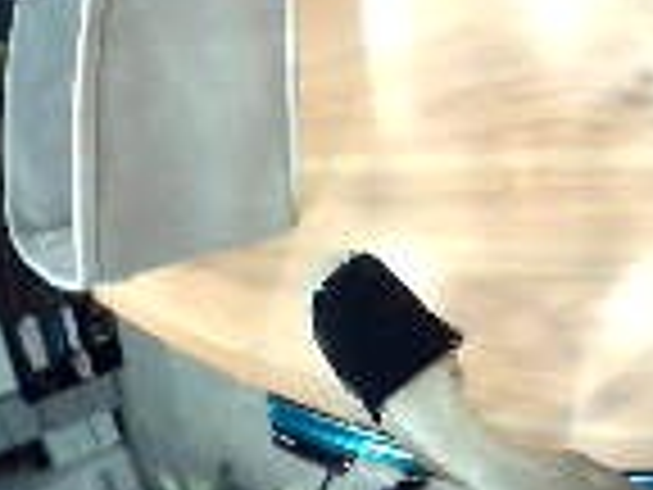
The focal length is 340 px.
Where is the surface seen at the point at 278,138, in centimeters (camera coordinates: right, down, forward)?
(-3.4, -7.3, 22.9)

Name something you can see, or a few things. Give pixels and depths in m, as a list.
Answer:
- wooden table [618, 102]: 0.136 m
- grey rectangular container [160, 34]: 0.141 m

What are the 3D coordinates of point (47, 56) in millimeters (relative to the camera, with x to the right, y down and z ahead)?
(-283, -174, 247)

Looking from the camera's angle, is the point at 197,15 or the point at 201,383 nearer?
the point at 197,15

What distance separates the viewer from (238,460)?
1.828m

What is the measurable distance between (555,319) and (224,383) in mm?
1786

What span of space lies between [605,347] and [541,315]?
0.046m

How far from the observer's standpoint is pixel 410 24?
185 millimetres

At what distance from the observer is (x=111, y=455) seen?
2584mm

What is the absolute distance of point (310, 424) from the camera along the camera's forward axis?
388 mm

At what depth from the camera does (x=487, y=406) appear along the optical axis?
21.6 centimetres

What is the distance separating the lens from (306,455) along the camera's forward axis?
16.18 inches

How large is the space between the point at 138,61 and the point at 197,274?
24.7 centimetres

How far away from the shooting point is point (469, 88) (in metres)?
0.178

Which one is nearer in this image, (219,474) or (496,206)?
(496,206)

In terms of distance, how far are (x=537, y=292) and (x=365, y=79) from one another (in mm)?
174

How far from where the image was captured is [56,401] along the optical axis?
2026mm

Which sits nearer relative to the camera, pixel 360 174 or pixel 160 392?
pixel 360 174
